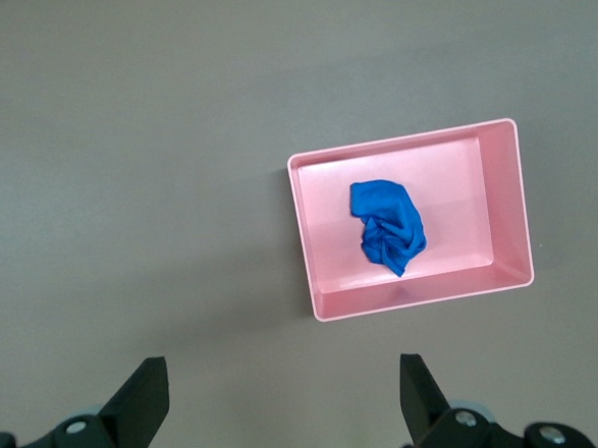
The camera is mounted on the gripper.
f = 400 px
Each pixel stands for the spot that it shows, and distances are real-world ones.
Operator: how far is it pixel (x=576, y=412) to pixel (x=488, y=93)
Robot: 556 mm
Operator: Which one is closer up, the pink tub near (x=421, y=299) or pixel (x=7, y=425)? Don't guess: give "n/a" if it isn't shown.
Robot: The pink tub near (x=421, y=299)
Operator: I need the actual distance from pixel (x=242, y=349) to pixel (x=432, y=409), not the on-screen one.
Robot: 577 mm
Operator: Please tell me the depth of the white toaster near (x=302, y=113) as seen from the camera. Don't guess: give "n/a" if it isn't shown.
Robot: n/a
